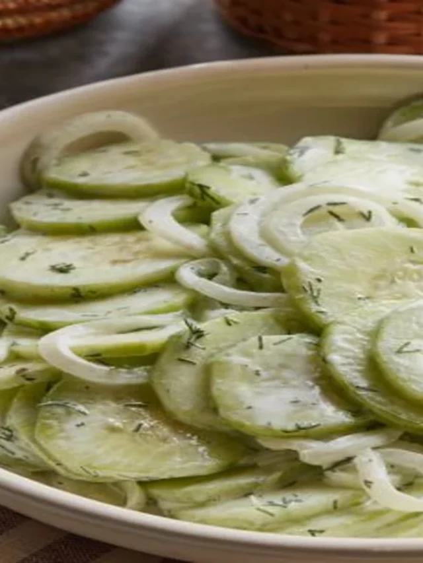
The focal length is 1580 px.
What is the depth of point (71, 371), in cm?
38.1
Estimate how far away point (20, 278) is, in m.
0.421
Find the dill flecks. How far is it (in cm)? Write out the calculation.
Pixel: (66, 406)
Edge pixels: (38, 402), (89, 411)
Size in the image = √((89 − 38)² + (411 − 402)²) = 52 px
Physical size ≈ 1.2 cm
Distance = focal length × physical size / size in the image = 1580 × 1.2 / 52 = 36.5 cm
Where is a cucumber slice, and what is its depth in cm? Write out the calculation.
Pixel: (124, 435)
Edge pixels: (39, 416), (237, 459)
Size in the image = √((237 − 39)² + (459 − 416)²) = 203 px
Physical size ≈ 4.7 cm
Distance = focal length × physical size / size in the image = 1580 × 4.7 / 203 = 36.6 cm
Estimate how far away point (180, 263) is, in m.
0.423
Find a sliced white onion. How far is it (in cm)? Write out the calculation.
Pixel: (94, 329)
Edge pixels: (44, 359), (182, 329)
Size in the image = √((182 − 44)² + (359 − 329)²) = 141 px
Physical size ≈ 3.4 cm
Distance = focal length × physical size / size in the image = 1580 × 3.4 / 141 = 38.1 cm
